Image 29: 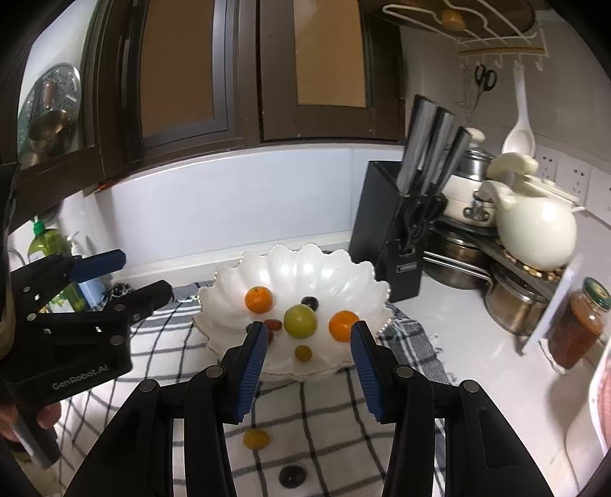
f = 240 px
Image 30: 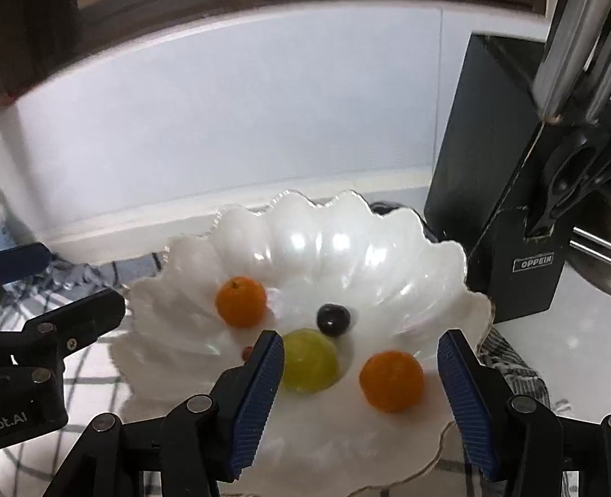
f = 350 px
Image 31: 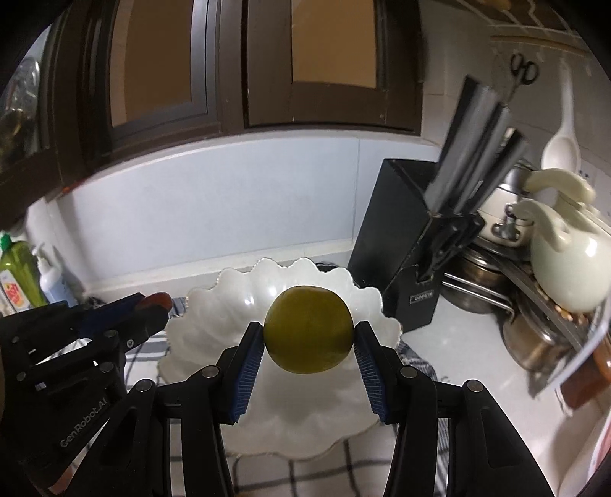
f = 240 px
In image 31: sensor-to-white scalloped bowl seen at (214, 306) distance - 12.3in
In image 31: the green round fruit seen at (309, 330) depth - 4.0in
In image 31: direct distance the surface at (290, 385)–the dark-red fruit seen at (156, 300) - 7.4in
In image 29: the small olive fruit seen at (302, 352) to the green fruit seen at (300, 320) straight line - 1.7in
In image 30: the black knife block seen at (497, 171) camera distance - 7.7in
